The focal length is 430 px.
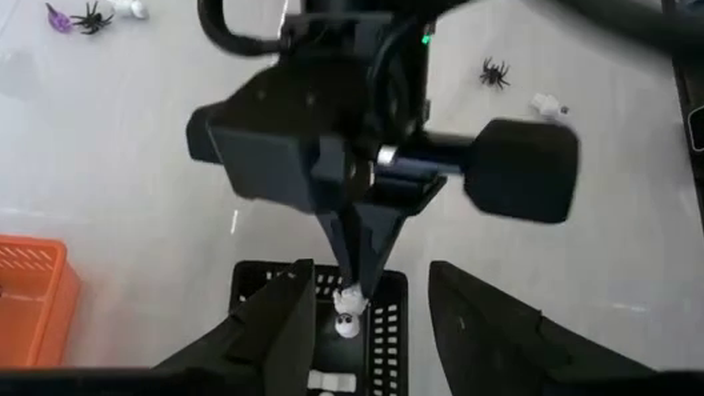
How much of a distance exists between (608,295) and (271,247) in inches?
10.91

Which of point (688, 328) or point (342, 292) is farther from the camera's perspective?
point (688, 328)

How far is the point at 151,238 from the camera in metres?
0.317

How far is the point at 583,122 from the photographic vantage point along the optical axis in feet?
1.358

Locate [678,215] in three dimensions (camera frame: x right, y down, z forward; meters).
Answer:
(0.292, 0.016, 0.395)

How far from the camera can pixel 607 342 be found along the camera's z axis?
0.345 metres

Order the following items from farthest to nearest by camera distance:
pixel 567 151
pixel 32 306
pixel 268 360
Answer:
pixel 32 306, pixel 567 151, pixel 268 360

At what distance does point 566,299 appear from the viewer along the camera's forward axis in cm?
35.2

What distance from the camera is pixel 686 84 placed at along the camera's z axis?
44.8 centimetres

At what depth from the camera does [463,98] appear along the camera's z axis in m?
0.402

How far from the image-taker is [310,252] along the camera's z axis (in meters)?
0.332

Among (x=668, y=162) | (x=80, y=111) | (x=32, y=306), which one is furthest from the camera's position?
(x=668, y=162)

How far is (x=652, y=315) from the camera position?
1.178ft

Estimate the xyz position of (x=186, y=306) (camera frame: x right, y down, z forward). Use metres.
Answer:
(-0.120, 0.078, 0.305)

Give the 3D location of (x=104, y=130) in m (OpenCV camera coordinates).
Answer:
(-0.200, -0.055, 0.339)

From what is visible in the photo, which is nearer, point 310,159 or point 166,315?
point 310,159

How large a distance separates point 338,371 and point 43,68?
1.121ft

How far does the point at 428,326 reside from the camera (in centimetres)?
32.8

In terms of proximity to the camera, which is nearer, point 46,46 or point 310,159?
point 310,159

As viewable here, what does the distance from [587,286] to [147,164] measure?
0.369 metres

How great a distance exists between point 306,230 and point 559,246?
0.212m

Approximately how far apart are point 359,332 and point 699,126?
14.60 inches

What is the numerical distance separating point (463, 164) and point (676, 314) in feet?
1.045
